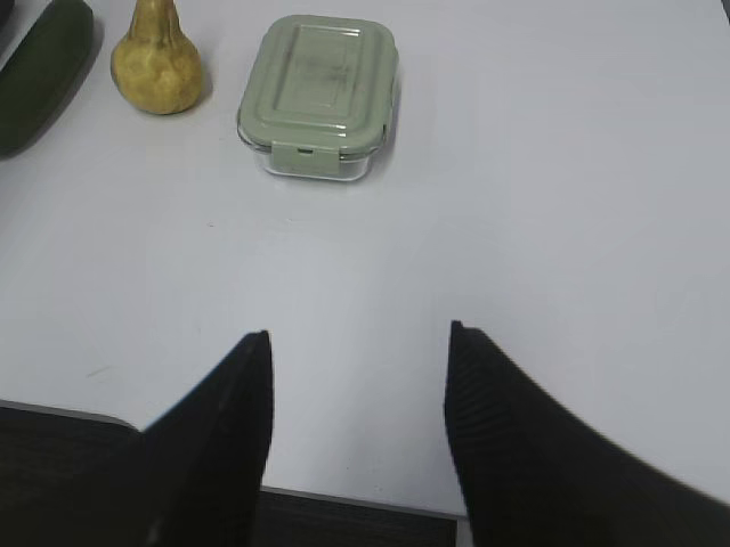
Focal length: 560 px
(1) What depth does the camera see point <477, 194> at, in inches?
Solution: 17.0 inches
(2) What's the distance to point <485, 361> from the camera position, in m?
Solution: 0.101 metres
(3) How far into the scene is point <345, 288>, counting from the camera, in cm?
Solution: 38.1 centimetres
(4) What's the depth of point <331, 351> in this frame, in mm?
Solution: 356 millimetres
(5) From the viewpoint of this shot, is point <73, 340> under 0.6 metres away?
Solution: yes
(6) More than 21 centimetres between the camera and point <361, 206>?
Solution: yes
